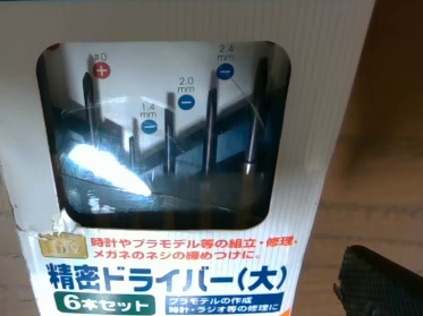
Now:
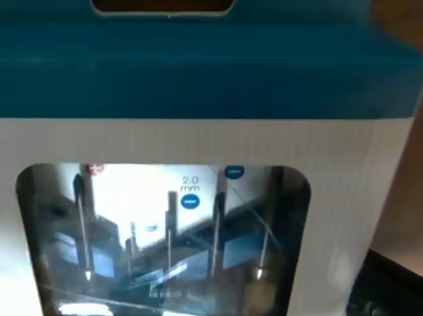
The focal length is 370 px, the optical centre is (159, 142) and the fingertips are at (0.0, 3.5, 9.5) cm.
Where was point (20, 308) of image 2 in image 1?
[38, 195]
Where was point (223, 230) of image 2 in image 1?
[216, 126]
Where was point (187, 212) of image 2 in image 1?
[184, 112]
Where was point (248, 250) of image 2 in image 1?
[238, 143]
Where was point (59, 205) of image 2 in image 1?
[71, 110]
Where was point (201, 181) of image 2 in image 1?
[196, 82]
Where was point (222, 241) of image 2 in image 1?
[215, 135]
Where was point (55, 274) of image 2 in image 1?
[69, 166]
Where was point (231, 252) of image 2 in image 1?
[223, 145]
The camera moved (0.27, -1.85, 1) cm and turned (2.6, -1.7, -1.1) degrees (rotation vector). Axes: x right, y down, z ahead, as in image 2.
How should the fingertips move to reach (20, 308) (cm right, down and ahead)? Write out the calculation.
Match in image 1: (38, 195)
Lens distortion: small
With the camera's turn undone = (38, 195) rotated by (-2.6, 1.7, 1.1) degrees = (48, 209)
Parallax in y = 209 - 308 = -99 px
Pixels from centre = 209 - 142 = 67 px
Depth = (focal length * move down - pixels from centre * move ahead) / parallax = (370 * (-1.85) - 67 * 1) / (-99) = (-684.5 - 67) / (-99) = -751.5 / (-99) = 7.6 cm
Right of the camera = (x - centre x) * depth / focal length = (20 - 159) * 7.6 / 370 = -2.9 cm
Down from the camera = (y - centre y) * depth / focal length = (308 - 142) * 7.6 / 370 = 3.4 cm
From the fingertips = (right, down, depth) - fingertips = (-2.9, 3.4, 7.6) - (0.0, 3.5, 9.5) = (-2.9, -0.1, -1.9) cm
Would closing now pinch that exact spot? maybe
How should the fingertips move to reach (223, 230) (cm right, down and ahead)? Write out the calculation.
Match in image 1: (216, 126)
Lens distortion: small
With the camera's turn undone = (216, 126) rotated by (-2.6, 1.7, 1.1) degrees = (227, 144)
Parallax in y = 144 - 230 = -86 px
Pixels from centre = 144 - 142 = 2 px
Depth = (focal length * move down - pixels from centre * move ahead) / parallax = (370 * (-1.85) - 2 * 1) / (-86) = (-684.5 - 2) / (-86) = -686.5 / (-86) = 8.0 cm
Right of the camera = (x - centre x) * depth / focal length = (223 - 159) * 8.0 / 370 = 1.4 cm
Down from the camera = (y - centre y) * depth / focal length = (230 - 142) * 8.0 / 370 = 1.9 cm
From the fingertips = (right, down, depth) - fingertips = (1.4, 1.9, 8.0) - (0.0, 3.5, 9.5) = (1.4, -1.6, -1.5) cm
Would closing now pinch that exact spot? no
